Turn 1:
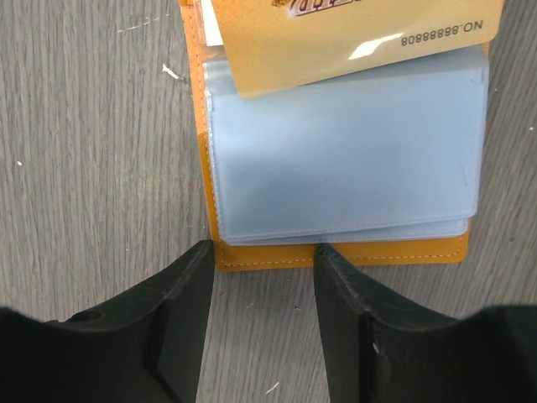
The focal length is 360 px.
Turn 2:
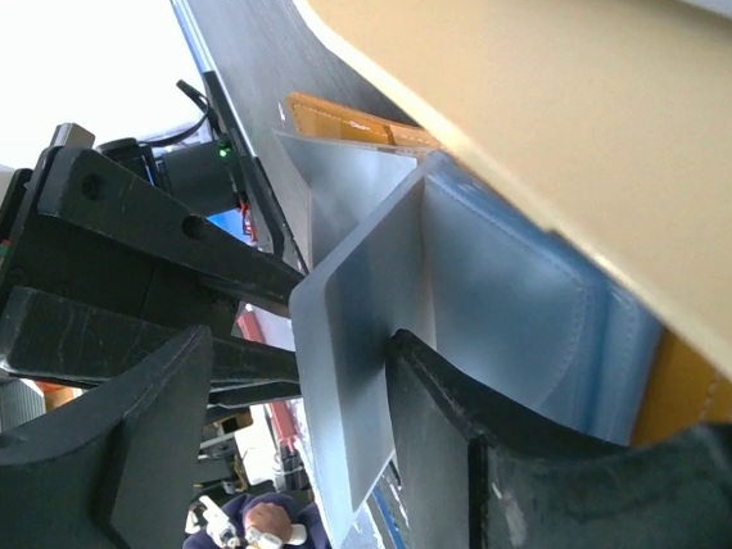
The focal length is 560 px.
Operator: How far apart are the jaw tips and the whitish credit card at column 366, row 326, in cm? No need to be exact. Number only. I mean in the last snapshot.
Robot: 3
